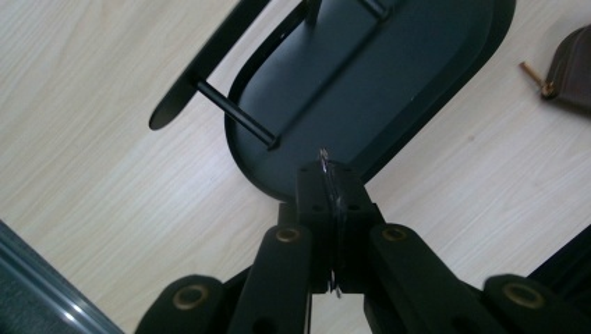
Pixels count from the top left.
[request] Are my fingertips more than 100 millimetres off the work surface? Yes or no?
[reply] yes
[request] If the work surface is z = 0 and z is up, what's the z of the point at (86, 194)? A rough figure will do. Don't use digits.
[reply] zero millimetres
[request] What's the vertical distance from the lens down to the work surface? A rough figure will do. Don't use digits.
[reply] three hundred millimetres
